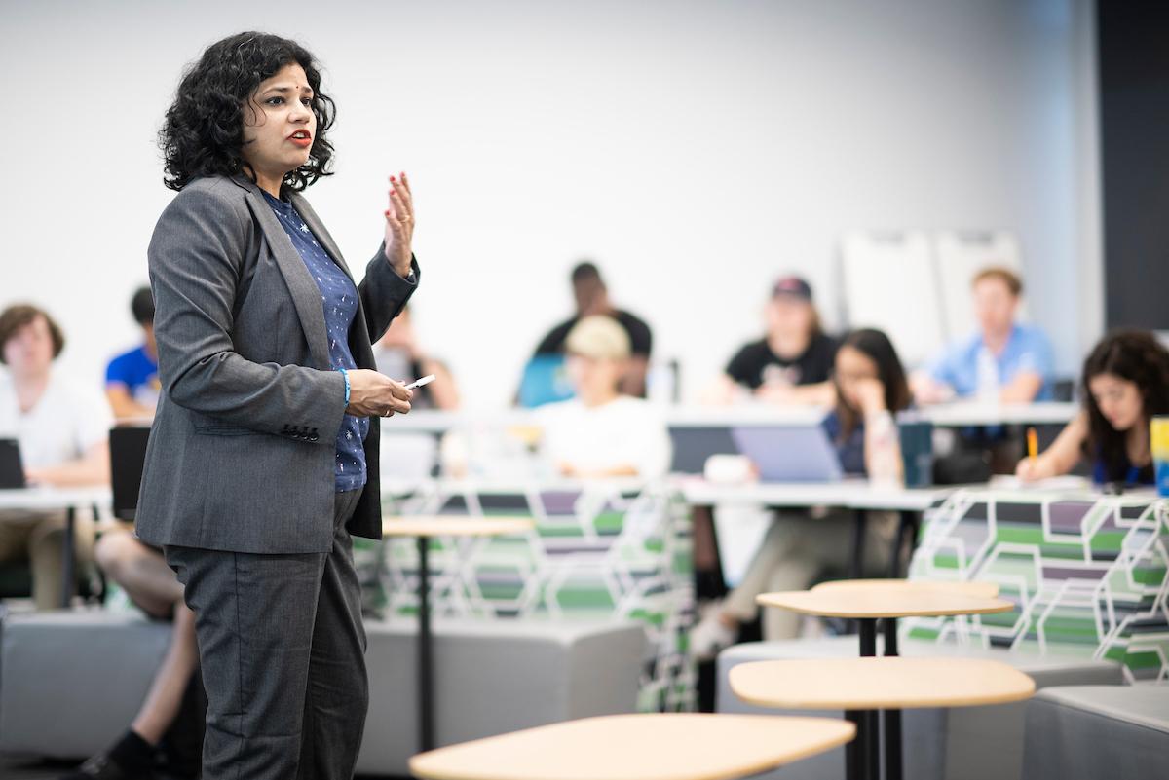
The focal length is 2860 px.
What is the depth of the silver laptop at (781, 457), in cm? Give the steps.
Edge pixels: (741, 453), (835, 452)
Physical size ≈ 26.3 cm
Apparent size = √((835 - 741)² + (453 - 452)²) = 94 px
Depth = focal length · physical size / apparent size = 2860 · 26.3 / 94 = 800.2 cm
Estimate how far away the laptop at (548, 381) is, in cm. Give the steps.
Edge pixels: (516, 392), (573, 392)
Physical size ≈ 25.9 cm
Apparent size = 573 - 516 = 57 px
Depth = focal length · physical size / apparent size = 2860 · 25.9 / 57 = 1299.5 cm
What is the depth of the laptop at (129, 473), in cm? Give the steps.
Edge pixels: (132, 425), (116, 519)
Physical size ≈ 20.8 cm
Apparent size = √((132 - 116)² + (519 - 425)²) = 95 px
Depth = focal length · physical size / apparent size = 2860 · 20.8 / 95 = 626.2 cm
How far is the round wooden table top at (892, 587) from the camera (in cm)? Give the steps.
Edge pixels: (818, 584), (999, 590)
Physical size ≈ 30.1 cm
Apparent size = √((999 - 818)² + (590 - 584)²) = 181 px
Depth = focal length · physical size / apparent size = 2860 · 30.1 / 181 = 475.6 cm
